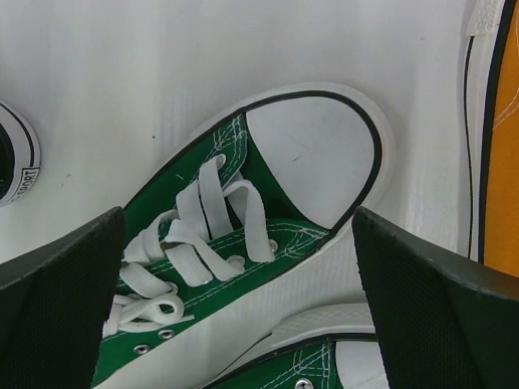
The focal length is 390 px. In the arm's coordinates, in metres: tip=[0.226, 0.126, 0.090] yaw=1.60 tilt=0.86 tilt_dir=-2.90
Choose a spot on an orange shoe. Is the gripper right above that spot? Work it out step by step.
Orange shoe: pixel (515, 70)
Spot straight below the gripper: (252, 206)
Error right in the image ≈ 0.113 m
Error up in the image ≈ 0.059 m
Image right, in the arm's axes = (cos(yaw), sin(yaw)) = (cos(1.60), sin(1.60)) = (-0.029, 1.000)
Image up, in the arm's axes = (-sin(yaw), cos(yaw)) = (-1.000, -0.029)
Move = error right · image right + error up · image up = 0.113 · (-0.029, 1.000) + 0.059 · (-1.000, -0.029) = (-0.062, 0.111) m
Goal = tip + move = (0.226, 0.126) + (-0.062, 0.111) = (0.164, 0.237) m
Distance to move = √((-0.062)² + 0.111²) = 0.127 m
Lined up (within 0.02 m)? 0.127 ≥ 0.02, so no
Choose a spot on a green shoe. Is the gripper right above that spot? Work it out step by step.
Green shoe: pixel (240, 245)
Spot straight below the gripper: (252, 206)
Error right in the image ≈ -0.007 m
Error up in the image ≈ -0.019 m
Image right, in the arm's axes = (cos(yaw), sin(yaw)) = (cos(1.60), sin(1.60)) = (-0.029, 1.000)
Image up, in the arm's axes = (-sin(yaw), cos(yaw)) = (-1.000, -0.029)
Move = error right · image right + error up · image up = -0.007 · (-0.029, 1.000) + (-0.019) · (-1.000, -0.029) = (0.019, -0.006) m
Goal = tip + move = (0.226, 0.126) + (0.019, -0.006) = (0.245, 0.120) m
Distance to move = √(0.019² + (-0.006)²) = 0.01992 m
Lined up (within 0.02 m)? 0.01992 < 0.02, so yes
